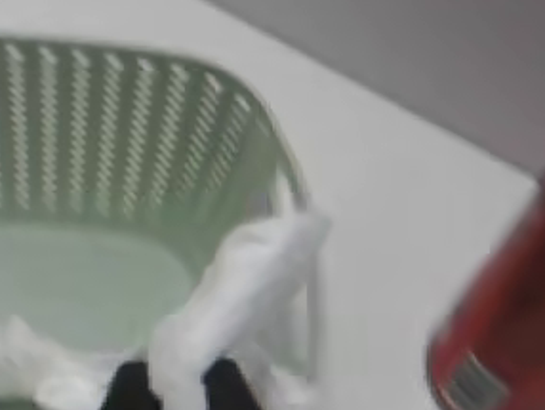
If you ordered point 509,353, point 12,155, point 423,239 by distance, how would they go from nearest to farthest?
point 509,353
point 12,155
point 423,239

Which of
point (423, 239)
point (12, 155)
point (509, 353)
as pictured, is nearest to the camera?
point (509, 353)

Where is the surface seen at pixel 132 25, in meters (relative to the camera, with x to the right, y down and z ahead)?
(-0.068, -0.087, 0.457)

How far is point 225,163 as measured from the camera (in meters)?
0.36

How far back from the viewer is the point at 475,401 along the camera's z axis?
1.147 feet

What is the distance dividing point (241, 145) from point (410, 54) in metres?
0.16

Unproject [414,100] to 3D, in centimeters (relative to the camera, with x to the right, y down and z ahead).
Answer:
(7.2, -5.3, 49.2)

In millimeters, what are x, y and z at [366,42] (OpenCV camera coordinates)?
(47, -82, 488)

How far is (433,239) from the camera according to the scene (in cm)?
40.9

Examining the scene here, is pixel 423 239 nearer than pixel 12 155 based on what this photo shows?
No

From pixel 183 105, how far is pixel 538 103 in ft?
0.63

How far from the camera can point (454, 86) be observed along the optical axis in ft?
1.56

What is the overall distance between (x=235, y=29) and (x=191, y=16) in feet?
0.08

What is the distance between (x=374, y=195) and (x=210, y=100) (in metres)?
0.10

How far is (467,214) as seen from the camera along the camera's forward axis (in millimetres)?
421

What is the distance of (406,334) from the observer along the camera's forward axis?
37.9cm

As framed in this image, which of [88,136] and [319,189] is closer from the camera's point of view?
[88,136]

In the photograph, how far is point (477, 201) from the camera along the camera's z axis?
42.7 cm

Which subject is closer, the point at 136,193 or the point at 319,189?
the point at 136,193

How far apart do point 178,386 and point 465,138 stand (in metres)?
0.40

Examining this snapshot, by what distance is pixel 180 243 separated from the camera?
0.38 metres

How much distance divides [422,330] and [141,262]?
0.12 meters

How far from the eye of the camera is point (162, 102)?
0.35 m
